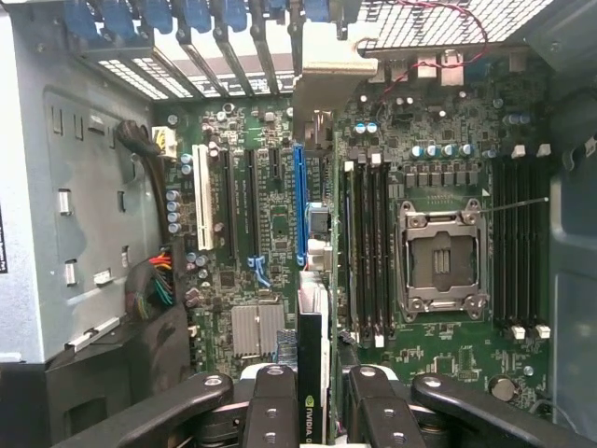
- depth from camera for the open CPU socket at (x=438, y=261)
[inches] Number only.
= 12.1
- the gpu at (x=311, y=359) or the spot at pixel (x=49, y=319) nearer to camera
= gpu at (x=311, y=359)
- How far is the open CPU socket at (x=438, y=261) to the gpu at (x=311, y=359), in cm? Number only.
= 22.0
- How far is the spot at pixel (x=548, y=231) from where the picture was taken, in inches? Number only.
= 12.0
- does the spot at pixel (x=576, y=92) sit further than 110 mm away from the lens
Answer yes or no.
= Yes
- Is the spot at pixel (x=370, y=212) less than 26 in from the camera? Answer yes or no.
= Yes
